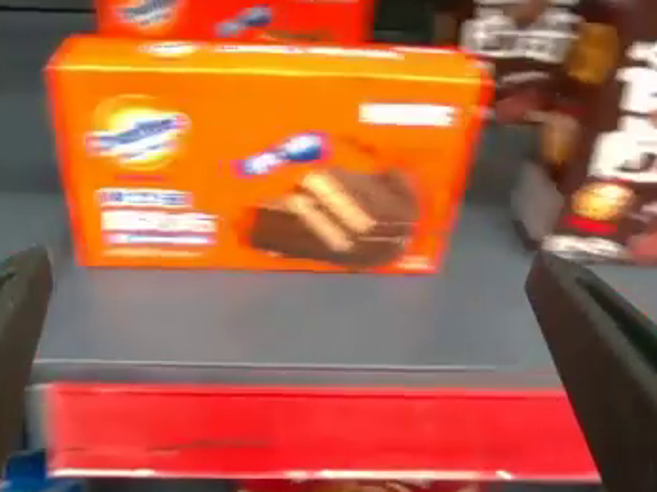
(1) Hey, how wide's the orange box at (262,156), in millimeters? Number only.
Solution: 98
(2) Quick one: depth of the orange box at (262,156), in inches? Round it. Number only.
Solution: 10
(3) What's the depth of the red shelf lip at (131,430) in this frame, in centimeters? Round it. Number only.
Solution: 25
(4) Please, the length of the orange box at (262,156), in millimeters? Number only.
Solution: 171
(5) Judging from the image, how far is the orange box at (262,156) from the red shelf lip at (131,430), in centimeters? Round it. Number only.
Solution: 12
